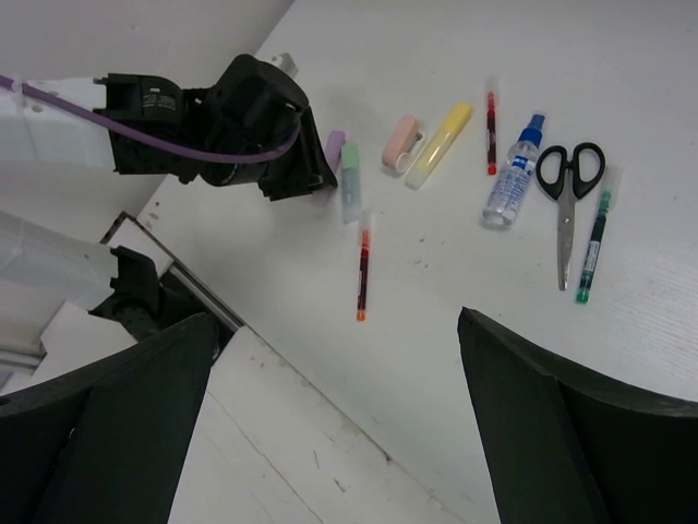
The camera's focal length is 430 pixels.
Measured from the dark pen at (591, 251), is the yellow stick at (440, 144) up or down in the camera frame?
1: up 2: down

1

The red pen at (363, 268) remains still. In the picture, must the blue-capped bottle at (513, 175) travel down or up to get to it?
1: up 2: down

2

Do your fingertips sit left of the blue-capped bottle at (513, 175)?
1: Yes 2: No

1

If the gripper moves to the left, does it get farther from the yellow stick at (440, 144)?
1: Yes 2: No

1

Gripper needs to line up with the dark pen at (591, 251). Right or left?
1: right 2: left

1

